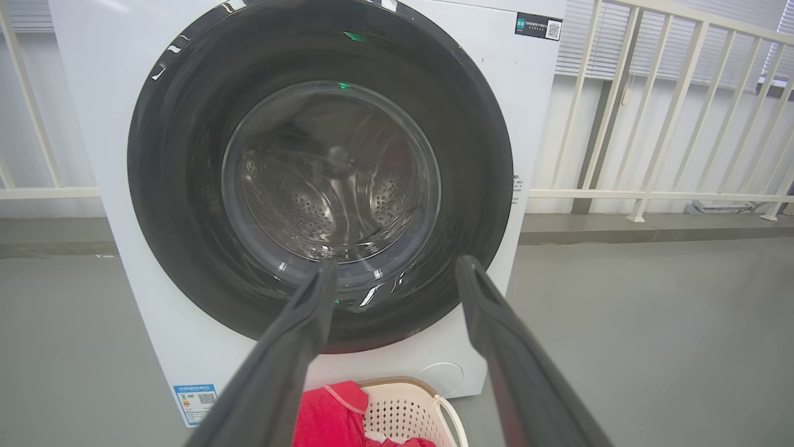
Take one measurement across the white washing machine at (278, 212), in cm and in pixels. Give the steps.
True size: about 57.1 cm
Edges: (107, 212), (523, 212)
Size in pixels = 523 - 107 = 416 px
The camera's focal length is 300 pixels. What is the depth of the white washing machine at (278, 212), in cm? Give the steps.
Depth = focal length * true size / size in pixels = 300 * 57.1 / 416 = 41.2 cm
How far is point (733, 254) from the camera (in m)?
1.441
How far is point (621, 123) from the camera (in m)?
1.306
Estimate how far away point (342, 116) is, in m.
0.395
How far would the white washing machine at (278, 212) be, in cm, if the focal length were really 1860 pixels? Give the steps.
Depth = focal length * true size / size in pixels = 1860 * 57.1 / 416 = 255.3 cm
